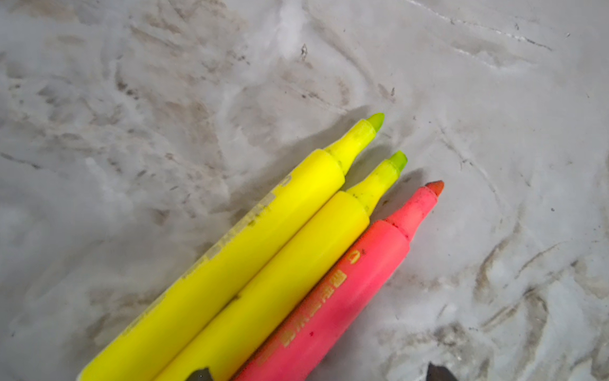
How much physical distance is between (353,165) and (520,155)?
0.230 feet

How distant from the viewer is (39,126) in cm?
12.4

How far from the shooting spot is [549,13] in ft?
0.507

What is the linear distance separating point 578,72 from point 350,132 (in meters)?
0.112

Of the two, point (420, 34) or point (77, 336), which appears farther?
point (420, 34)

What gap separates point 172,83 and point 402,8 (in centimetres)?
9.6

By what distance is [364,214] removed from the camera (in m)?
0.117

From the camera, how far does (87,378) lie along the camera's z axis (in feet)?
0.328

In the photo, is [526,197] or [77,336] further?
[526,197]

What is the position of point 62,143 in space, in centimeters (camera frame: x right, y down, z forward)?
(-8.0, -1.5, 12.4)

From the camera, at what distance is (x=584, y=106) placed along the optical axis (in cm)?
14.8

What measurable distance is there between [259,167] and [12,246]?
3.13 inches

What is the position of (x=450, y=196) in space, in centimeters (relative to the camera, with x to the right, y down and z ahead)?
(5.6, 0.2, 13.4)

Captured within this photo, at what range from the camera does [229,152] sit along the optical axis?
0.129 m

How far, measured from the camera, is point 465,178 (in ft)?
0.447

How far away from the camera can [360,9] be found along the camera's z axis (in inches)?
5.70

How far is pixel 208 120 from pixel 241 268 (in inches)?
2.06

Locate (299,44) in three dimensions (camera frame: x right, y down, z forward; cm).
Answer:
(-0.2, -5.3, 13.9)

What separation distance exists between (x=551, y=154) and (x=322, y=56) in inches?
3.97

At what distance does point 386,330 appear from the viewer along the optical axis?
12.3 centimetres

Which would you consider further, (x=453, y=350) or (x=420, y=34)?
(x=420, y=34)
